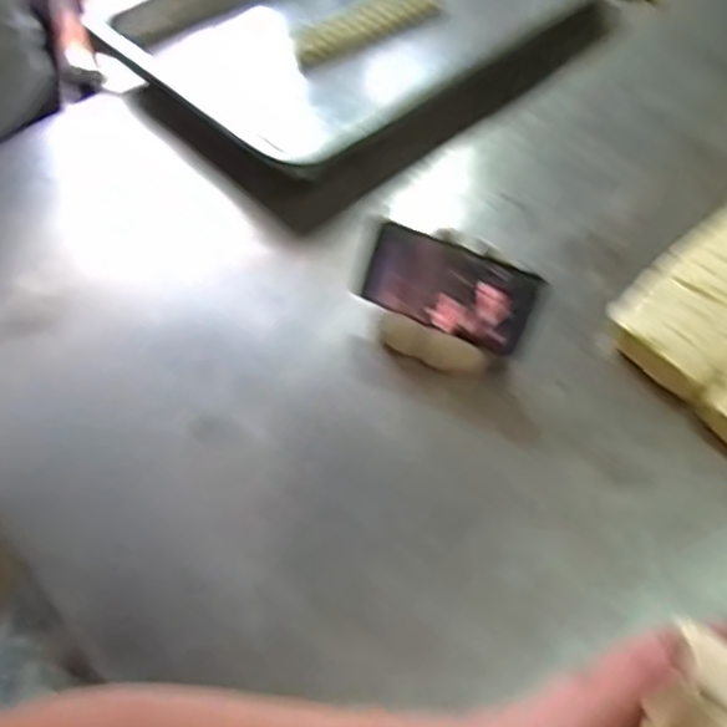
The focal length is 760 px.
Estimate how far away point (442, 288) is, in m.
0.667
